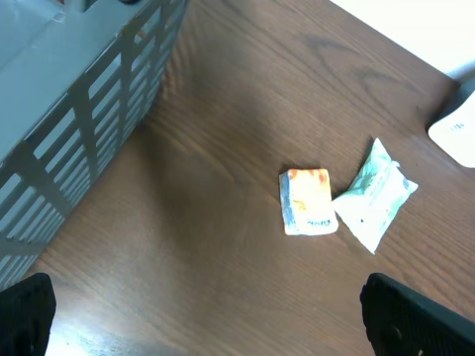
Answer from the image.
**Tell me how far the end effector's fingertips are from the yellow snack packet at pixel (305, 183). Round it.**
Around 30 cm, I'd say.

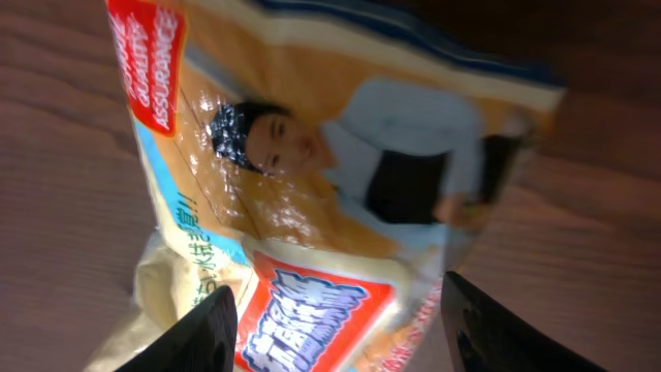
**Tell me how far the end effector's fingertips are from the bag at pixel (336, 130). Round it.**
Around 5 cm, I'd say.

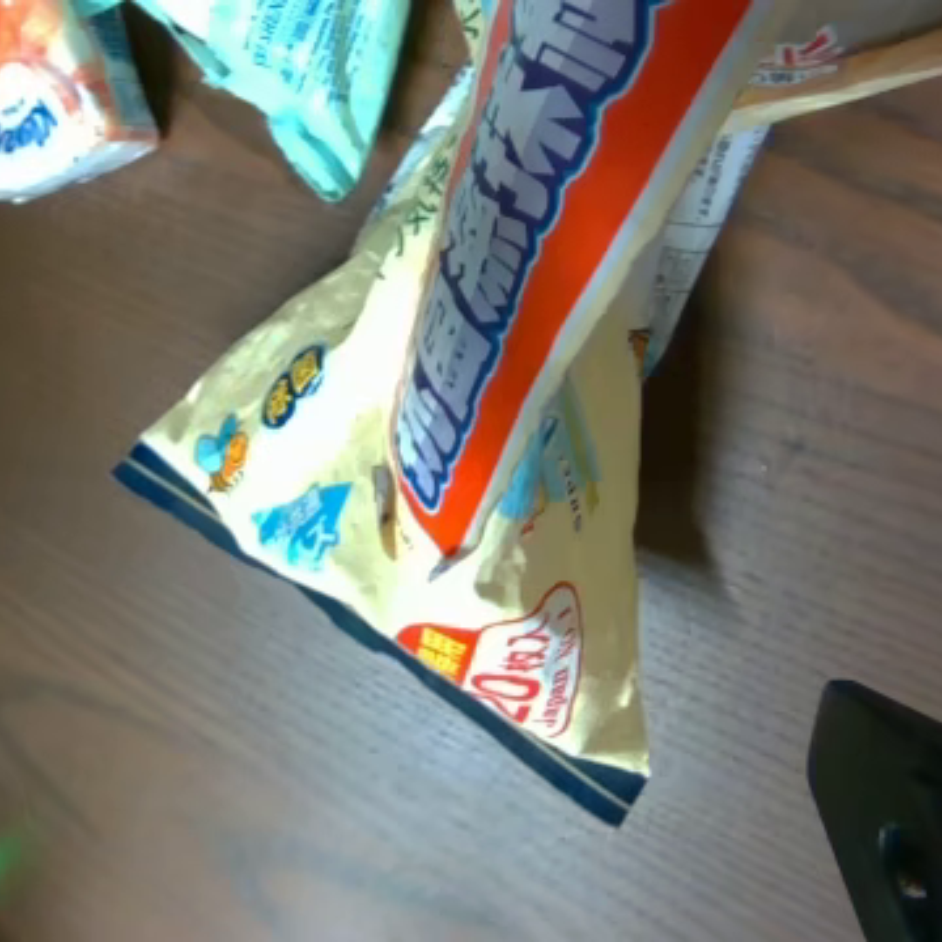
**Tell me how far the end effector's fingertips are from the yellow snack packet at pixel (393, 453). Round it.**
Around 6 cm, I'd say.

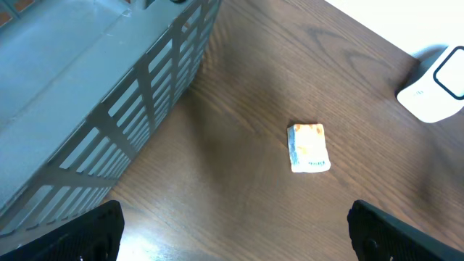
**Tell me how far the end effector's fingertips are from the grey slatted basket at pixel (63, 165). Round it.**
Around 10 cm, I'd say.

